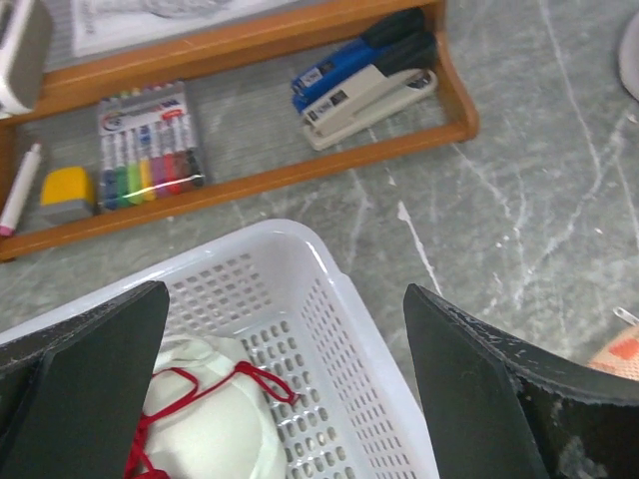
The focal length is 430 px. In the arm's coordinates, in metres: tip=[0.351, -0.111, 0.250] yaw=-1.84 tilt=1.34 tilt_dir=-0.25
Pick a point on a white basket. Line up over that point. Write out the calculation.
White basket: at (261, 288)
Going straight down, the gripper lands at: (321, 384)
Gap right in the picture: about -0.047 m
Gap up in the picture: about 0.070 m
Picture right, in the arm's axes = (cos(yaw), sin(yaw)) = (cos(-1.84), sin(-1.84)) = (-0.266, -0.964)
Picture up, in the arm's axes = (-sin(yaw), cos(yaw)) = (0.964, -0.266)
Move = gap right * picture right + gap up * picture up = -0.047 * (-0.266, -0.964) + 0.070 * (0.964, -0.266) = (0.080, 0.027) m
Target = tip + move = (0.351, -0.111) + (0.080, 0.027) = (0.431, -0.084) m
Distance to move = sqrt(0.080^2 + 0.027^2) = 0.084 m
Already lined up (within 0.02 m)? 0.084 >= 0.02, so no
